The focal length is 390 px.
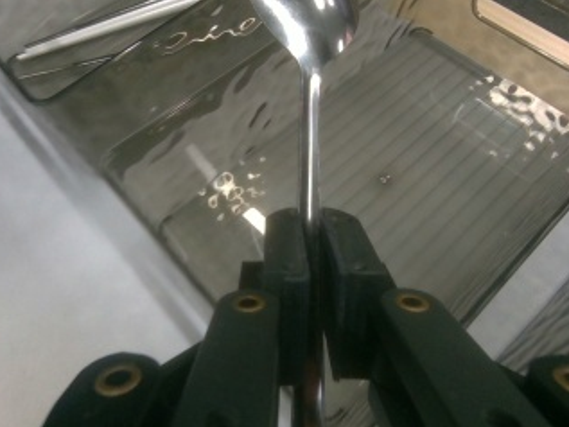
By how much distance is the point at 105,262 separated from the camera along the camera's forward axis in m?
0.231

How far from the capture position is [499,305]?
0.220m

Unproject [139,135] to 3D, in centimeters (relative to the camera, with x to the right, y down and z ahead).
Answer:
(-6.7, -3.6, 17.7)

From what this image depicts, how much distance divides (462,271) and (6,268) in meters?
0.270

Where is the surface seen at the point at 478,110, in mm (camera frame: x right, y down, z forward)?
(136, -72, 276)

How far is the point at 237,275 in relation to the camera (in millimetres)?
225

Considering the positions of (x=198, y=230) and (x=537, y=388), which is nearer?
(x=537, y=388)

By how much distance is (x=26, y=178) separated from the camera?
0.256m

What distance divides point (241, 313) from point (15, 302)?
21.7cm

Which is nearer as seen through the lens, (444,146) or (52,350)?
(52,350)

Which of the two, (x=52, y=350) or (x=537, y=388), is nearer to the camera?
(x=537, y=388)

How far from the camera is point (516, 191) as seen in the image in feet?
0.812

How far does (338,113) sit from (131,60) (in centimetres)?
13.9

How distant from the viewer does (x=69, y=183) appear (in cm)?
25.4

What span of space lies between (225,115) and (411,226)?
128 millimetres

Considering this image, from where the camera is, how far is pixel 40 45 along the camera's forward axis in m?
0.303

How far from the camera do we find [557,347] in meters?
0.204

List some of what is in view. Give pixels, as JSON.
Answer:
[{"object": "metal spoon", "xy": [309, 113]}]
